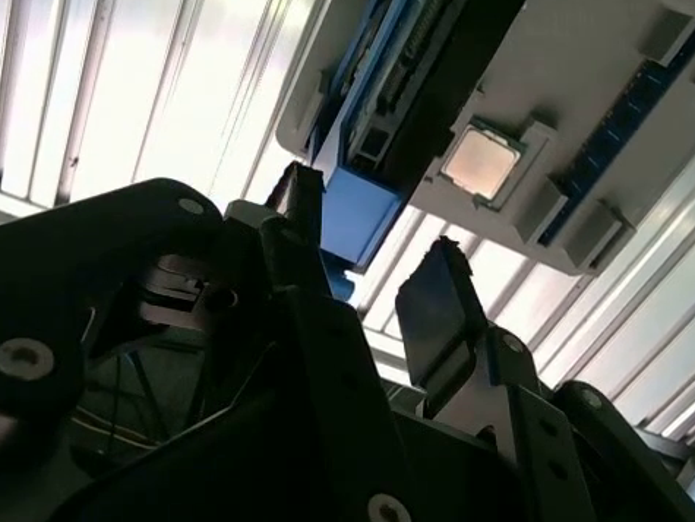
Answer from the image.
<question>Find the depth of the spot at pixel column 594, row 250. [centimetres] Round it.</question>
<answer>33</answer>
<question>I want the depth gap: how far behind the spot at pixel column 9, row 243 is the spot at pixel column 534, row 107, in centimetres? Round it.</question>
<answer>23</answer>
<question>Would you say the spot at pixel column 100, row 12 or the spot at pixel column 689, row 258 is farther from the camera?</question>
<answer>spot at pixel column 689, row 258</answer>
